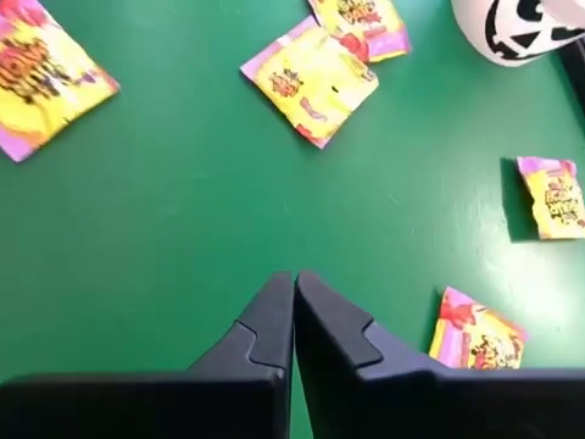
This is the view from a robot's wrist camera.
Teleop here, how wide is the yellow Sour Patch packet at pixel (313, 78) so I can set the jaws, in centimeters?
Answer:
It's about 7.7 cm across.
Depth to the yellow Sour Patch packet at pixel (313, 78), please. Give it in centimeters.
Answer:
About 28.9 cm from the camera.
